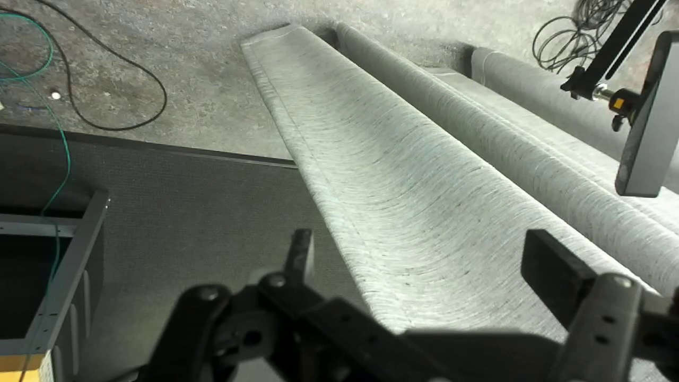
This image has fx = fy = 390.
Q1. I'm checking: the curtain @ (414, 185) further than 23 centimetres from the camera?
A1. yes

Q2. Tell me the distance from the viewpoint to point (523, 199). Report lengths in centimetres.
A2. The camera is 39.2 centimetres from point (523, 199).

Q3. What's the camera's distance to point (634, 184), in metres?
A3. It's roughly 0.435 metres from the lens.

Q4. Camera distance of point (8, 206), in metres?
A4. Looks like 1.382 metres.

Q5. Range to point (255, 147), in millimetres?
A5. About 1532 millimetres.

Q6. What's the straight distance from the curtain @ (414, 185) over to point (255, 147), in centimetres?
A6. Looks like 115.0 centimetres.

